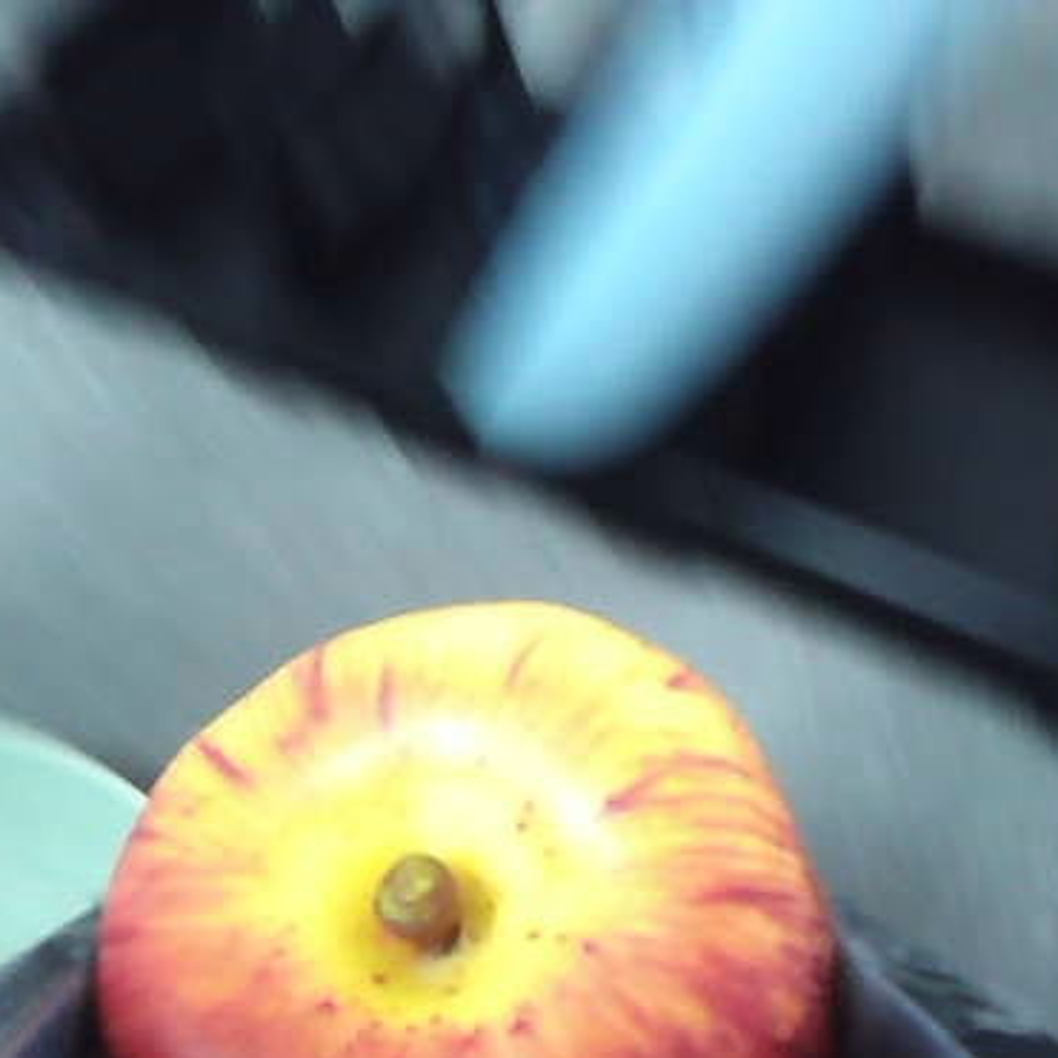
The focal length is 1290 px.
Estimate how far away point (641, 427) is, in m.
0.249
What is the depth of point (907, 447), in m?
0.291
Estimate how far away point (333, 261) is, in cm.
30.6
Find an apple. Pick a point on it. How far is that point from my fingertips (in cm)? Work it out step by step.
Where the fingertips would meet: pixel (473, 931), depth: about 13.4 cm
Apple: pixel (467, 956), depth: about 10.1 cm
Forward = object depth - fingertip depth = 10.1 - 13.4 = -3.3 cm
Right of the fingertips: about 0.0 cm
Down from the fingertips: about -0.4 cm
Straight-line distance = sqrt(forward^2 + right^2 + down^2) = sqrt((-3.3)^2 + 0.0^2 + (-0.4)^2) = 3.3 cm
